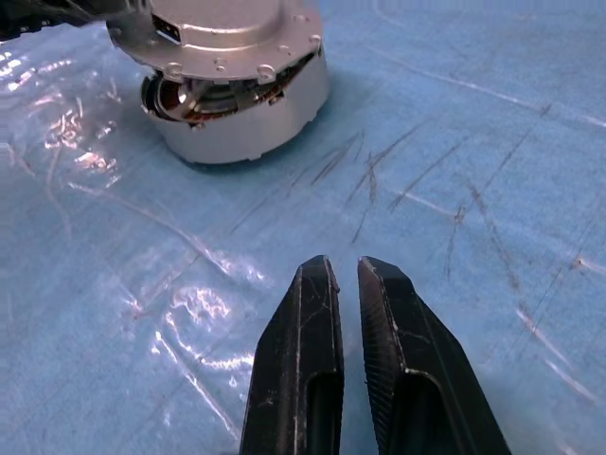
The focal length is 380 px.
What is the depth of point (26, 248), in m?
0.190
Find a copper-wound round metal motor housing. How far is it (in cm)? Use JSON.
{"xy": [239, 84], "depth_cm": 16.4}
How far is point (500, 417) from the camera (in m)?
0.099
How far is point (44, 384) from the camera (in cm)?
13.8
